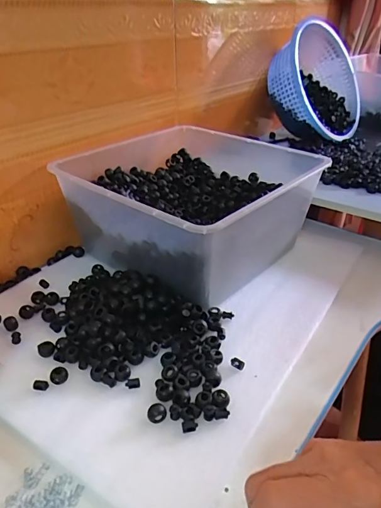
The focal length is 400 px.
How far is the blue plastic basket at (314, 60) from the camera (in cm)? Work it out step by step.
Edge pixels: (312, 17), (312, 137)
Real size ≈ 28.8 cm
Size in pixels = 137 − 17 = 120 px
Distance from the camera = focal length × real size / size in pixels = 400 × 28.8 / 120 = 96.0 cm
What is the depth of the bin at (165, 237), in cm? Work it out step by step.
Edge pixels: (47, 167), (302, 228)
Real size ≈ 40.0 cm
Size in pixels = √((302 − 47)² + (228 − 167)²) = 262 px
Distance from the camera = focal length × real size / size in pixels = 400 × 40.0 / 262 = 61.1 cm
